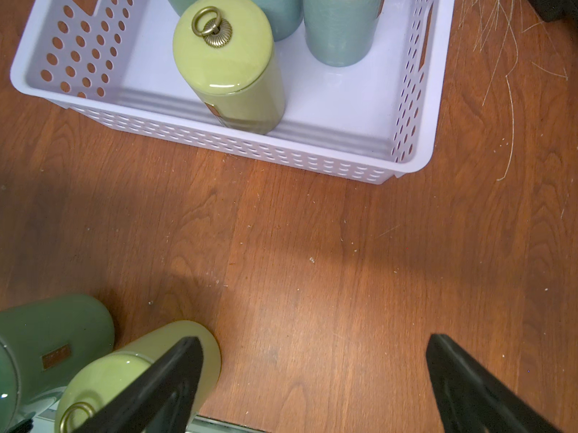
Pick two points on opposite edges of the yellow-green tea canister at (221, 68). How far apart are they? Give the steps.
Physical span ≈ 7.1 cm
Opposite edges: (183, 76), (275, 57)
Span in the image = √((275 - 183)² + (76 - 57)²) = 94 px
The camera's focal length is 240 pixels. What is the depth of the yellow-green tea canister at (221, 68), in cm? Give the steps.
Depth = focal length × physical span / span in the image = 240 × 7.1 / 94 = 18.1 cm
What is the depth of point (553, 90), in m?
0.269
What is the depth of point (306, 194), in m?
0.260
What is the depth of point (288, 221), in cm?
25.7
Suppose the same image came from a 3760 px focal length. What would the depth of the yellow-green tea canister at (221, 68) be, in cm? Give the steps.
Depth = focal length × physical span / span in the image = 3760 × 7.1 / 94 = 284.0 cm
